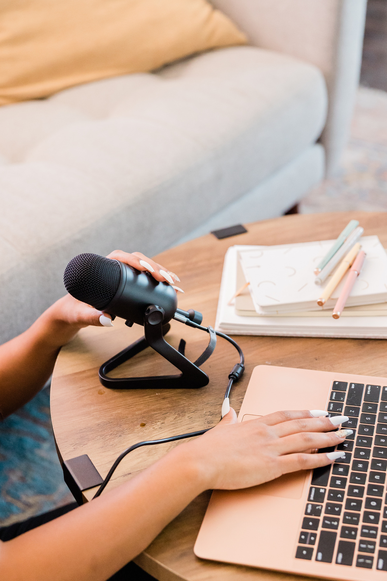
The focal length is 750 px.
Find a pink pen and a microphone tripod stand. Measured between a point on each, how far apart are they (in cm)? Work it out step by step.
Pink pen: at (349, 284), depth: about 104.3 cm
Microphone tripod stand: at (163, 350), depth: about 97.8 cm
Gap across the image: about 26.8 cm
Depth gap = 104.3 - 97.8 = 6.5 cm
Distance = sqrt(gap across the image^2 + depth gap^2) = sqrt(26.8^2 + 6.5^2) = 27.6 cm
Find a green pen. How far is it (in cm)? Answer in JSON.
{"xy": [336, 245], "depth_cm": 111.7}
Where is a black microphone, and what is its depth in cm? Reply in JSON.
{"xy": [117, 287], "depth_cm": 92.3}
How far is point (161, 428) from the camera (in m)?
0.936
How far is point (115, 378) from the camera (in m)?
1.003
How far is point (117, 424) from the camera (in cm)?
94.9
